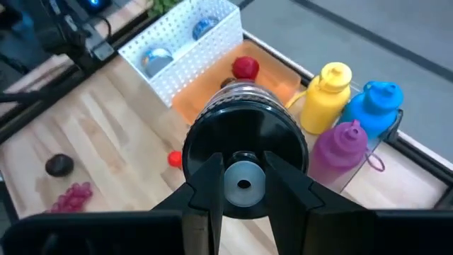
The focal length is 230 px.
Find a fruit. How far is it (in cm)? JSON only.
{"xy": [245, 66], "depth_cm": 56.0}
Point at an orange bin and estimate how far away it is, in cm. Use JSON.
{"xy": [277, 77], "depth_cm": 59.3}
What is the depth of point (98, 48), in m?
0.718
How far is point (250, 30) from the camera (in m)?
1.858
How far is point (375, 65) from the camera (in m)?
1.540
